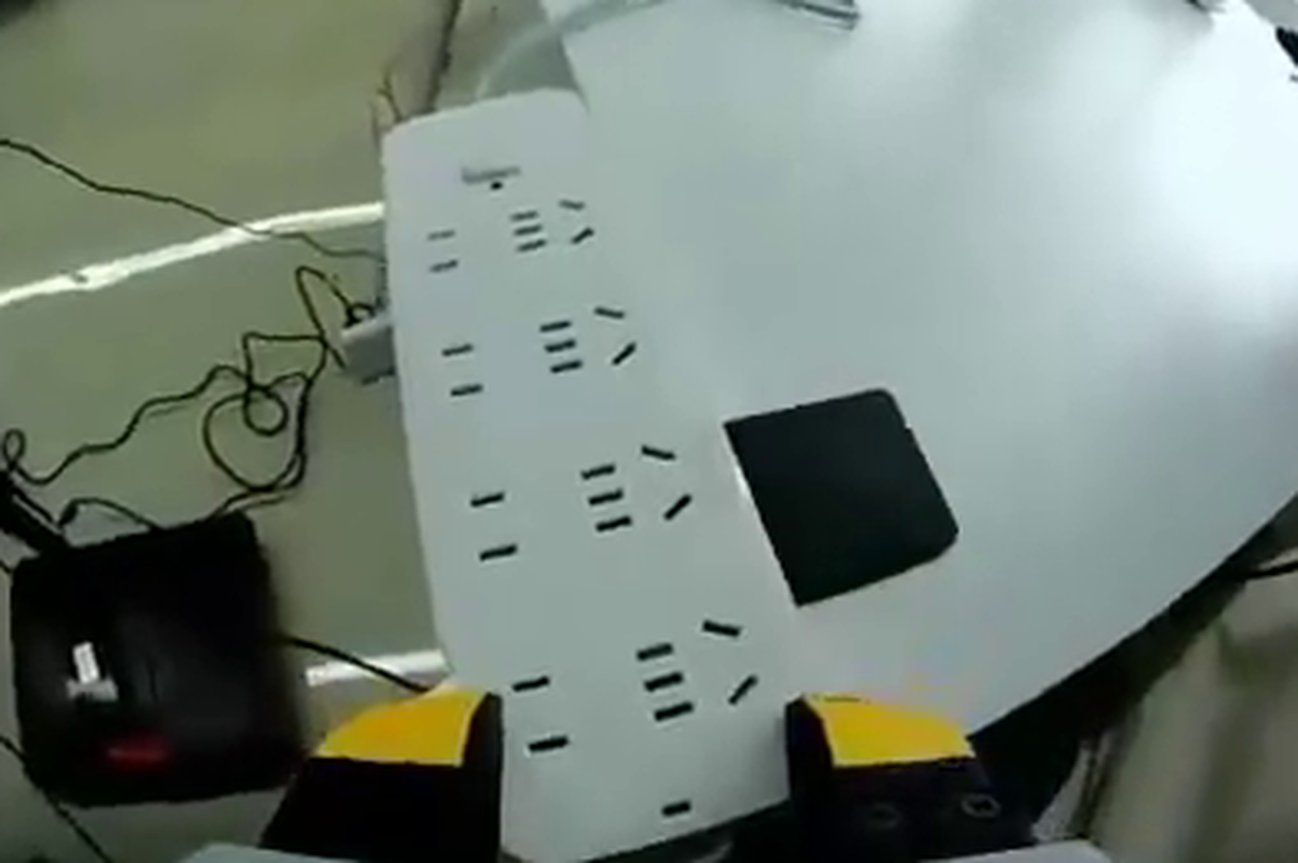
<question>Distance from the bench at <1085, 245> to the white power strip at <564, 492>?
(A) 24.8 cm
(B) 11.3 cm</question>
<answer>(A) 24.8 cm</answer>
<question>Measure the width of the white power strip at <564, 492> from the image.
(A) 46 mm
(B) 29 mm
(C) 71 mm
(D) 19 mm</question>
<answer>(C) 71 mm</answer>
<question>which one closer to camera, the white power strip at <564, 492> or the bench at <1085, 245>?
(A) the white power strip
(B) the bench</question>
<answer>(A) the white power strip</answer>
